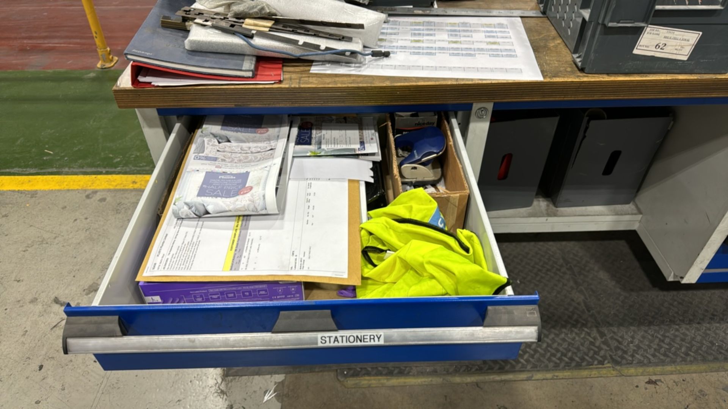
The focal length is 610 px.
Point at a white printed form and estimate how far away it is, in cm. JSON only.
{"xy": [448, 49], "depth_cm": 112.6}
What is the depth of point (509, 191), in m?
1.470
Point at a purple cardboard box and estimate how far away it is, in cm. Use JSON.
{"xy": [220, 291], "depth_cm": 91.0}
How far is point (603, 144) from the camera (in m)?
1.384
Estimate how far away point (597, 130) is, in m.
1.356
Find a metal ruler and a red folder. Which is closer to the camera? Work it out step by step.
Metal ruler: at (455, 12), depth ≈ 125.3 cm
Red folder: at (261, 73), depth ≈ 104.2 cm
Depths: 104.2 < 125.3
Answer: red folder
